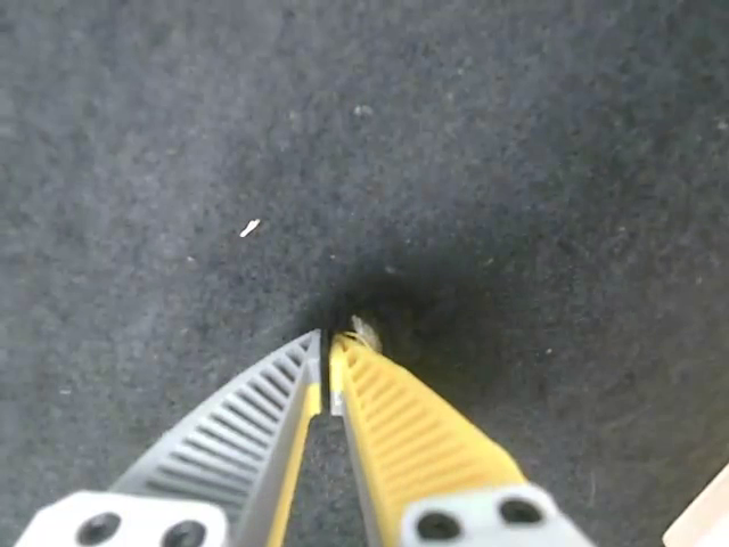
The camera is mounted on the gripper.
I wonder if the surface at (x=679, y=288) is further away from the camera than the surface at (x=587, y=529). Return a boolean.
false
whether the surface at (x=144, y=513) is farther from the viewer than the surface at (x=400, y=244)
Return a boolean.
false
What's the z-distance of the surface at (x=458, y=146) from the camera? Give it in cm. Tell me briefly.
The camera is separated from the surface at (x=458, y=146) by 9.8 cm.
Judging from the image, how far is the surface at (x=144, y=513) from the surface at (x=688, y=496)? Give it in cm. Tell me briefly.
The distance of the surface at (x=144, y=513) from the surface at (x=688, y=496) is about 14.1 cm.
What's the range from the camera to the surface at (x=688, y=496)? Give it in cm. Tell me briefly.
Seen from the camera, the surface at (x=688, y=496) lies at a depth of 14.0 cm.
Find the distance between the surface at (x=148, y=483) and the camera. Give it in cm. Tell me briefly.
Seen from the camera, the surface at (x=148, y=483) lies at a depth of 8.0 cm.
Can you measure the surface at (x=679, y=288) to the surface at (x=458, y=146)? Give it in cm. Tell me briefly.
A string stretched from the surface at (x=679, y=288) to the surface at (x=458, y=146) would measure 5.9 cm.
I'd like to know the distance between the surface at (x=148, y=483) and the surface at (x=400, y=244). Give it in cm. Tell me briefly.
The estimated distance from the surface at (x=400, y=244) to the surface at (x=148, y=483) is 6.2 cm.
